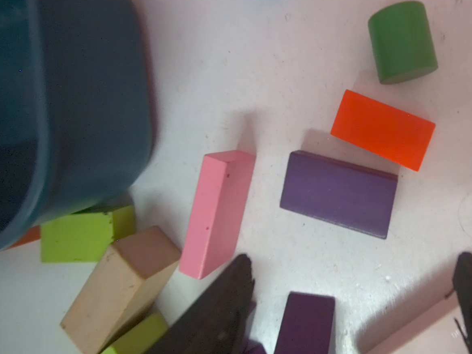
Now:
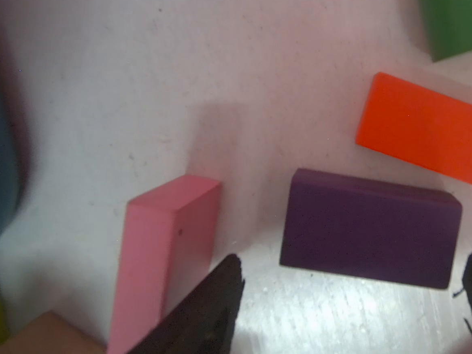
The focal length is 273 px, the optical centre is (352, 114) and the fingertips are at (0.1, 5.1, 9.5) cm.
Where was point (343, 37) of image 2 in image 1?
[331, 67]
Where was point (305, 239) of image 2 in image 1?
[296, 193]
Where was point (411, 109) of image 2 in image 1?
[366, 114]
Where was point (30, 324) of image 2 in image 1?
[146, 229]
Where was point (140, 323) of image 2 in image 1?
[201, 233]
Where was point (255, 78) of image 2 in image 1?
[277, 92]
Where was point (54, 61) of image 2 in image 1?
[174, 80]
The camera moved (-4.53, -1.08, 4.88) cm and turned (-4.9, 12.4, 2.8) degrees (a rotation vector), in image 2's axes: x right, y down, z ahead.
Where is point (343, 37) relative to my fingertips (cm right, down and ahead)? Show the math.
In image 1: (331, 67)
Lens distortion: small
With the camera's turn undone = (331, 67) rotated by (4.9, -12.4, -2.8) degrees = (265, 43)
Disparity in x = 265 − 343 = -78 px
Pixels from centre = 265 − 352 = -87 px
Depth = (focal length × move right − pixels from centre × move ahead) ÷ disparity = (273 × (-4.53) − (-87) × 4.88) ÷ (-78) = (-1236.69 − (-424.56)) ÷ (-78) = -812.13 ÷ (-78) = 10.4 cm
Right of the camera ≈ -0.3 cm
Down from the camera ≈ -2.7 cm
Offset = (right, down, depth) − fingertips = (-0.3, -2.7, 10.4) − (0.1, 5.1, 9.5) = (-0.4, -7.8, 0.9) cm
Between the fingers? no
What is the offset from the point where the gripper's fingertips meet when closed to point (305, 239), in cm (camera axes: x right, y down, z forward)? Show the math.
In image 1: (296, 193)
Lens distortion: small
With the camera's turn undone = (296, 193) rotated by (4.9, -12.4, -2.8) degrees = (236, 177)
Disparity in x = 236 − 305 = -69 px
Pixels from centre = 236 − 352 = -116 px
Depth = (focal length × move right − pixels from centre × move ahead) ÷ disparity = (273 × (-4.53) − (-116) × 4.88) ÷ (-69) = (-1236.69 − (-566.08)) ÷ (-69) = -670.61 ÷ (-69) = 9.7 cm
Right of the camera ≈ -1.7 cm
Down from the camera ≈ 4.2 cm
Offset = (right, down, depth) − fingertips = (-1.7, 4.2, 9.7) − (0.1, 5.1, 9.5) = (-1.8, -0.9, 0.2) cm
Between the fingers? maybe
